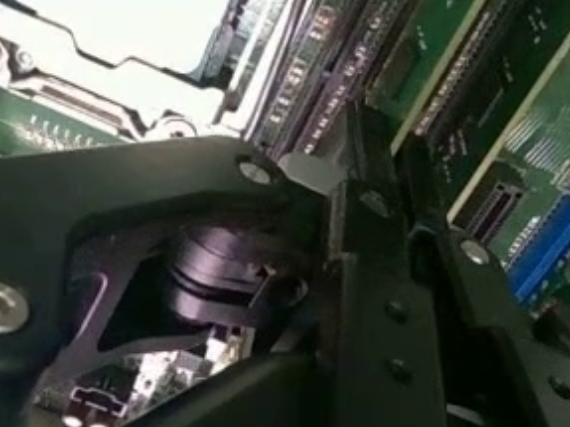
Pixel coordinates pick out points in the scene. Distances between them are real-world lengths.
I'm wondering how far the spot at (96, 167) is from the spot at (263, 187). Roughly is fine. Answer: Best guess: 0.03 m.
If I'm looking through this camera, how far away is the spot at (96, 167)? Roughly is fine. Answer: 0.10 m, roughly.
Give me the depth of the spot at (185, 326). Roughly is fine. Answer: Depth: 0.11 m.
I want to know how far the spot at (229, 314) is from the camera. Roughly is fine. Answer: Approximately 0.11 m.
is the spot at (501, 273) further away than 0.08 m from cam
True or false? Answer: True.
